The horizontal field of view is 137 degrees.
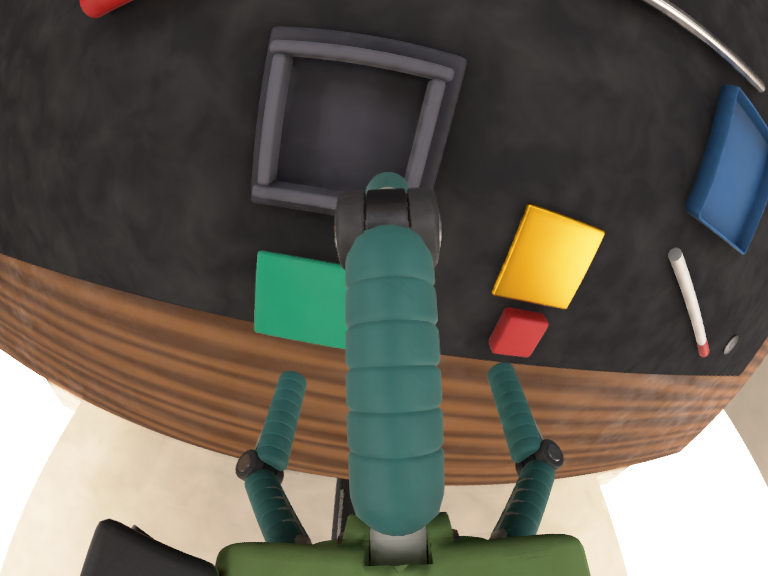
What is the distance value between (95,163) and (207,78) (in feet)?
0.448

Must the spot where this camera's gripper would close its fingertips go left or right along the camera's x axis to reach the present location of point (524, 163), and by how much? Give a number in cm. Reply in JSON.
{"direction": "right", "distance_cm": 9.2}

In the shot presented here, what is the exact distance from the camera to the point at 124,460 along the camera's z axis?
1544 millimetres

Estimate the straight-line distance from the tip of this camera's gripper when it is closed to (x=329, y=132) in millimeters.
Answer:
126

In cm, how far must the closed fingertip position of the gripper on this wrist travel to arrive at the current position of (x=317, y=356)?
20.5

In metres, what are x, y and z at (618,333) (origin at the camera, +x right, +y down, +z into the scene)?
(0.253, 0.049, 0.280)

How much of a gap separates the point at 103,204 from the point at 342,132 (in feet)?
0.751

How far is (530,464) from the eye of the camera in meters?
0.099

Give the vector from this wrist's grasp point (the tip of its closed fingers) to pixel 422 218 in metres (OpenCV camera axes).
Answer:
(0.001, -0.028, -0.085)

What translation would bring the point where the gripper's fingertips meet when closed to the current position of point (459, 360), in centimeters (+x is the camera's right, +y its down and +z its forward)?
(7.3, 5.7, 18.7)

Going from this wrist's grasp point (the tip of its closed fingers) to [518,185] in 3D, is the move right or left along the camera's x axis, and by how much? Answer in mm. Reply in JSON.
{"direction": "right", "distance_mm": 90}

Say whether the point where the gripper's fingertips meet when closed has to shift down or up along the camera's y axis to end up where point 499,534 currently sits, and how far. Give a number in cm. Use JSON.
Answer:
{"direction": "down", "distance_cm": 5.5}

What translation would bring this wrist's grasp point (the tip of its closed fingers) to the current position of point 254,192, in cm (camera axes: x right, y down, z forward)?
(-8.1, -7.4, 4.2)

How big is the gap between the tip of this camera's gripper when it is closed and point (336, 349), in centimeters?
19.1

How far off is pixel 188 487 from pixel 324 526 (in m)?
0.964

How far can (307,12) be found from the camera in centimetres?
14.2

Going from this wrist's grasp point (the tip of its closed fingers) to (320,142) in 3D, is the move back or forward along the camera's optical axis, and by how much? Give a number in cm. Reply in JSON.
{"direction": "forward", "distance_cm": 4.9}

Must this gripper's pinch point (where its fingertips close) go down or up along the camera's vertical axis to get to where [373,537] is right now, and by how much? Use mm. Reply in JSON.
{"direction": "down", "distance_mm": 18}

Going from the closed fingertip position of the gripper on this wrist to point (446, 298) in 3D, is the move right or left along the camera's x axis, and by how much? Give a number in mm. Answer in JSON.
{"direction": "right", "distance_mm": 46}

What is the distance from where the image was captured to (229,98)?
170 millimetres
